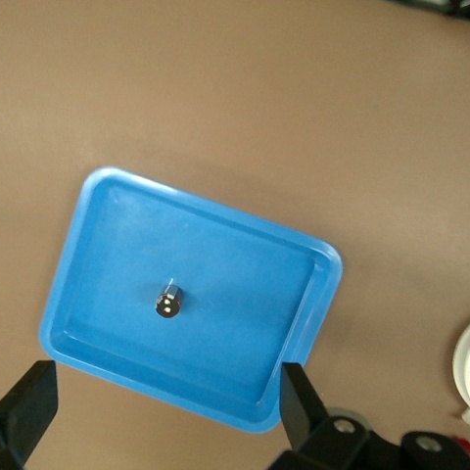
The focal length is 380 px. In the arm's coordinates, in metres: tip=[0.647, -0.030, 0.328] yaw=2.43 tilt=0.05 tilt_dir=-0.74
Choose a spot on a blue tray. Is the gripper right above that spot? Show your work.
Blue tray: pixel (248, 284)
Going straight down, the gripper lands at: (198, 264)
Error right in the image ≈ 0.065 m
Error up in the image ≈ -0.026 m
Image right, in the arm's axes = (cos(yaw), sin(yaw)) = (cos(2.43), sin(2.43)) = (-0.757, 0.653)
Image up, in the arm's axes = (-sin(yaw), cos(yaw)) = (-0.653, -0.757)
Move = error right × image right + error up × image up = 0.065 × (-0.757, 0.653) + (-0.026) × (-0.653, -0.757) = (-0.032, 0.062) m
Target = tip + move = (0.647, -0.030) + (-0.032, 0.062) = (0.615, 0.032) m
Distance to move = √((-0.032)² + 0.062²) = 0.070 m
Lined up (within 0.02 m)? 0.070 ≥ 0.02, so no
